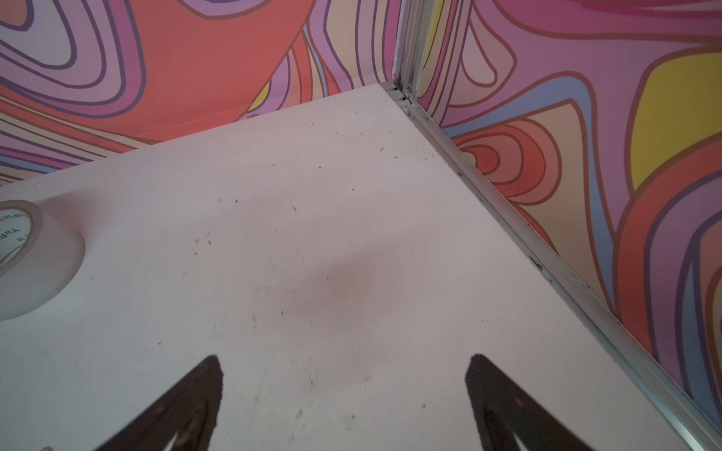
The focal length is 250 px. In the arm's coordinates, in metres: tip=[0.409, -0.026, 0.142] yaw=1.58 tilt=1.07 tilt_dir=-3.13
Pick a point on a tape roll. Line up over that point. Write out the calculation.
Tape roll: pixel (53, 249)
Where the gripper would land: (351, 393)
Offset right in the image ~ -0.284 m
Offset up in the image ~ 0.105 m
Image right, in the arm's axes = (cos(yaw), sin(yaw)) = (cos(1.58), sin(1.58)) = (-0.009, 1.000)
Image up, in the arm's axes = (-sin(yaw), cos(yaw)) = (-1.000, -0.009)
Move = offset right * image right + offset up * image up = -0.284 * (-0.009, 1.000) + 0.105 * (-1.000, -0.009) = (-0.102, -0.285) m
New position = tip + move = (0.409, -0.026) + (-0.102, -0.285) = (0.307, -0.311) m
Length of the move = sqrt((-0.102)**2 + (-0.285)**2) = 0.303 m
Lined up before moving (within 0.02 m)? 0.303 >= 0.02, so no
